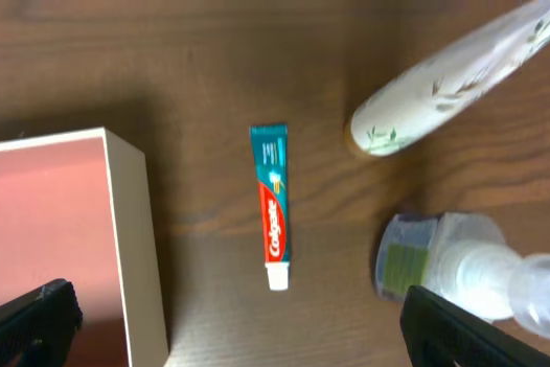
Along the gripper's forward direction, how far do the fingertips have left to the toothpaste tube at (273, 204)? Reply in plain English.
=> 19.2 centimeters forward.
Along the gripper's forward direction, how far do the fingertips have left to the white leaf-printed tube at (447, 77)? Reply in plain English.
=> 9.2 centimeters forward.
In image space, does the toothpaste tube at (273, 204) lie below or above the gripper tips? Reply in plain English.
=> In the image, the toothpaste tube at (273, 204) is above the gripper tips.
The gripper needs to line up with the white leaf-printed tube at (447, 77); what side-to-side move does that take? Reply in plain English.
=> Something like 9.9 centimeters right.
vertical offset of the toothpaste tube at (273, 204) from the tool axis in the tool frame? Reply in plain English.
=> Go 6.6 centimeters down.
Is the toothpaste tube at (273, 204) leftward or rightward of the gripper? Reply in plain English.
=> It's right for the toothpaste tube at (273, 204).
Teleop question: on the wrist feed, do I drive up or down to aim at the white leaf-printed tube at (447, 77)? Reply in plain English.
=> Up, toward the white leaf-printed tube at (447, 77).
